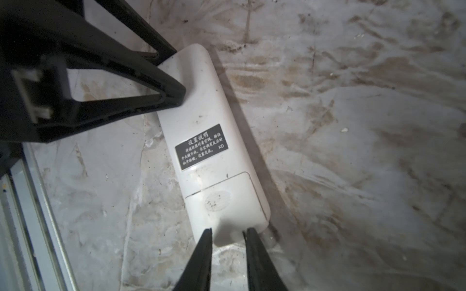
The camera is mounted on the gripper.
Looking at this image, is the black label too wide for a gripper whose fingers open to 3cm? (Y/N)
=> N.
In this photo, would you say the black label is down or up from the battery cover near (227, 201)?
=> Up.
